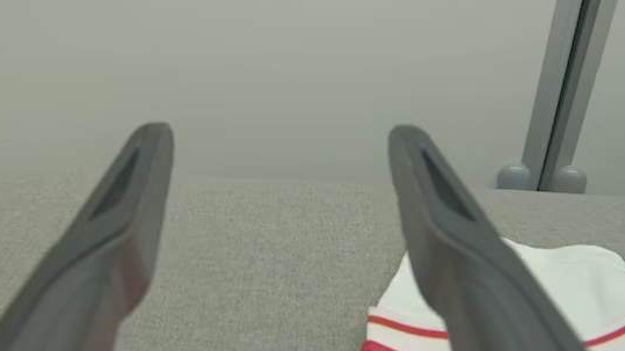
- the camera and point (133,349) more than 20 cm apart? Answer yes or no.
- Yes.
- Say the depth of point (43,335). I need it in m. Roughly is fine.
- ~0.07 m.
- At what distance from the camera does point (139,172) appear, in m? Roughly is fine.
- ~0.09 m.
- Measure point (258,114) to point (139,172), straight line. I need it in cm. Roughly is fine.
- ~63 cm.
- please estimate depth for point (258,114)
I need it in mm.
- ~710 mm.
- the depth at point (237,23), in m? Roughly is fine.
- ~0.65 m.
